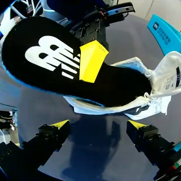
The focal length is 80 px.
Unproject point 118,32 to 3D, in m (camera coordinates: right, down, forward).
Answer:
(0.121, -0.273, 0.284)

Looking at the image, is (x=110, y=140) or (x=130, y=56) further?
(x=130, y=56)

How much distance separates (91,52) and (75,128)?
0.605 ft

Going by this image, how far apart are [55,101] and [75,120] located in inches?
3.13

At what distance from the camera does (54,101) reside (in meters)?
0.211

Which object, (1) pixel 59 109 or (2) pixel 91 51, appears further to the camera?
(1) pixel 59 109

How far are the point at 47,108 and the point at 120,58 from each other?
27.9 cm

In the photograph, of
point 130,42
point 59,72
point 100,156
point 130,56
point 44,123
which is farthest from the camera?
point 130,42

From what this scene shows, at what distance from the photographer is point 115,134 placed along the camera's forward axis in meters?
0.176

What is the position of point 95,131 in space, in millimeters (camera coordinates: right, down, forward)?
(10, 104, 183)

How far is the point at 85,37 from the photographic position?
7.3 cm

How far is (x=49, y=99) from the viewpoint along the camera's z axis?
0.214m

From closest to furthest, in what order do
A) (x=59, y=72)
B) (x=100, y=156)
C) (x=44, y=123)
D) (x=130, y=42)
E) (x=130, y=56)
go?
(x=59, y=72) → (x=100, y=156) → (x=44, y=123) → (x=130, y=56) → (x=130, y=42)

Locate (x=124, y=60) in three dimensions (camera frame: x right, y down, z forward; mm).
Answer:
(110, -102, 236)

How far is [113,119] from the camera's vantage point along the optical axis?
0.618 feet

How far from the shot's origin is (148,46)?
25.7 centimetres

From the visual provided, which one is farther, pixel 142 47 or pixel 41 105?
pixel 142 47

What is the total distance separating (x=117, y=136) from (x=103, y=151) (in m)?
0.057

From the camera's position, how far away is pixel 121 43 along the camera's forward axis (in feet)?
0.856

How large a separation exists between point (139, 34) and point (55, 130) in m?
0.504

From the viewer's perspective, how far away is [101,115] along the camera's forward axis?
194 mm

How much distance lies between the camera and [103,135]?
0.584 feet

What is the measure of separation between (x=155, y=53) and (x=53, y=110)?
0.469m
